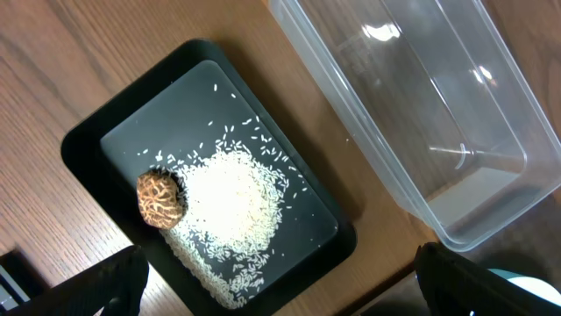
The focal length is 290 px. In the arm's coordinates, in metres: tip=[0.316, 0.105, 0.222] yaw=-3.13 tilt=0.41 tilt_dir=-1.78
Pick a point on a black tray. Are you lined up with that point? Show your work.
Black tray: pixel (106, 161)
Spot straight below the gripper: (262, 176)
Error right in the image ≈ -0.173 m
Error up in the image ≈ 0.017 m
Image right, in the arm's axes = (cos(yaw), sin(yaw)) = (cos(-3.13), sin(-3.13)) = (-1.000, -0.012)
Image up, in the arm's axes = (-sin(yaw), cos(yaw)) = (0.012, -1.000)
Move = error right · image right + error up · image up = -0.173 · (-1.000, -0.012) + 0.017 · (0.012, -1.000) = (0.173, -0.015) m
New position = tip + move = (0.316, 0.105) + (0.173, -0.015) = (0.489, 0.090) m
Length of the move = √(0.173² + (-0.015)²) = 0.174 m
Lined up (within 0.02 m)? 0.174 ≥ 0.02, so no
